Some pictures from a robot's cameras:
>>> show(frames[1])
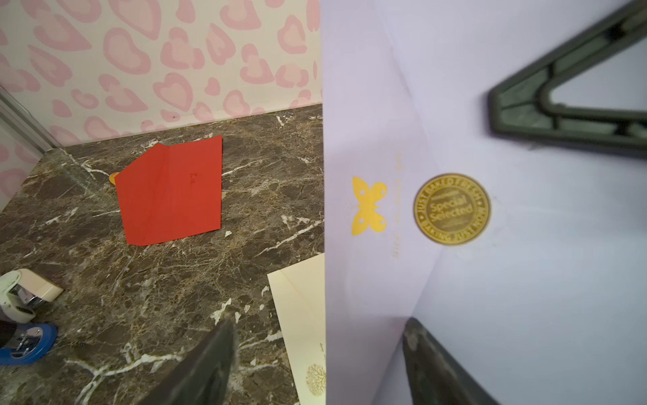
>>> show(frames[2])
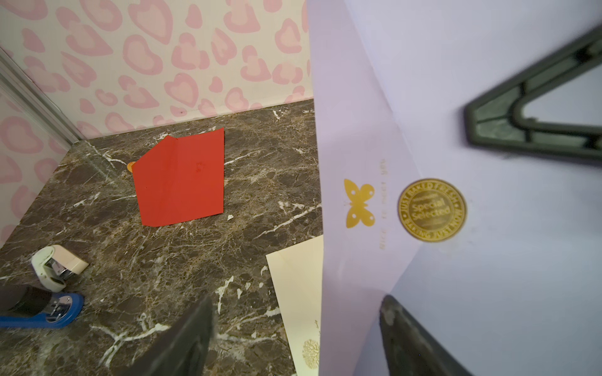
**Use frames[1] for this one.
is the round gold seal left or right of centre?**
right

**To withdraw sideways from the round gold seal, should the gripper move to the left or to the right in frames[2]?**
left

